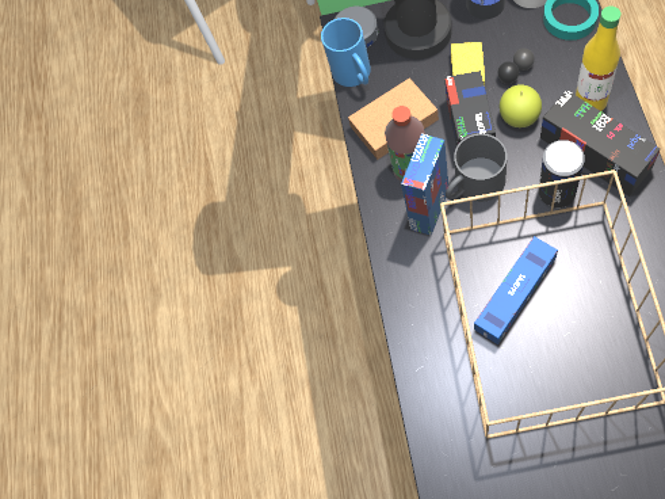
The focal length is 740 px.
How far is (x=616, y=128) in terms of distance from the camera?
1.208m

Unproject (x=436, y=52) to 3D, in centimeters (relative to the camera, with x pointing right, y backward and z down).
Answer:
(20.0, -140.9, -37.8)

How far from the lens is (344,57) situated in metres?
1.344

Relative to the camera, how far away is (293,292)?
7.289 feet

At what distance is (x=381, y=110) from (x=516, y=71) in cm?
26.0

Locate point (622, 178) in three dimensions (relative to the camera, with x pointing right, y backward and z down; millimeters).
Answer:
(488, -1201, -121)

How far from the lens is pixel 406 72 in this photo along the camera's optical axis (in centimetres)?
141.3

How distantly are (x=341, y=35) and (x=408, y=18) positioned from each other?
129mm

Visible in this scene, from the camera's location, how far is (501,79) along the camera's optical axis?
1345 mm

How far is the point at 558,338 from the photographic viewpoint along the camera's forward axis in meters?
1.157

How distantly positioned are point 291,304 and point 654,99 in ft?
4.282

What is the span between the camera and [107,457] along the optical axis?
6.986 ft

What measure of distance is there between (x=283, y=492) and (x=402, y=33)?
123.5 cm

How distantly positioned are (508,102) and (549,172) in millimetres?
185

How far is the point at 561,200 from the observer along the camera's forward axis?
1215 millimetres

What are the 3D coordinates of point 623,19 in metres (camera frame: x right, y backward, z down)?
(0.974, -2.392, -0.774)

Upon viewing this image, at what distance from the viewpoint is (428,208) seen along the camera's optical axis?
118.2 cm
